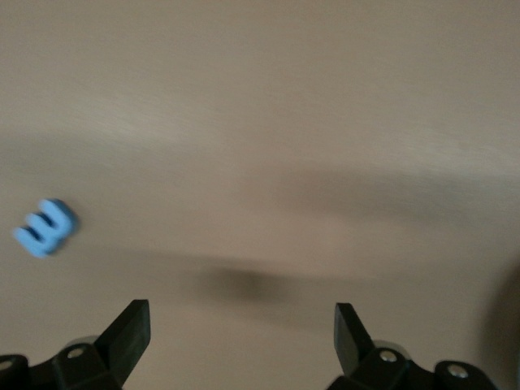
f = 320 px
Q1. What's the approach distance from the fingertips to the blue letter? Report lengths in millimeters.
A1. 45

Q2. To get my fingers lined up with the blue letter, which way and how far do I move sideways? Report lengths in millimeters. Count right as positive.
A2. -133

